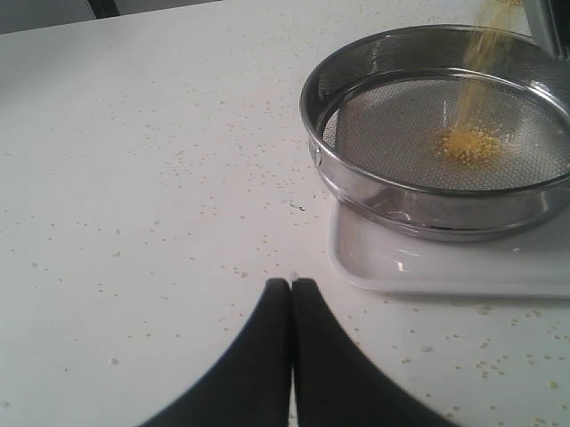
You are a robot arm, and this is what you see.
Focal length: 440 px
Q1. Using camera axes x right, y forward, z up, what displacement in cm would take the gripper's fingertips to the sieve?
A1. [8.0, 25.8, 11.1]

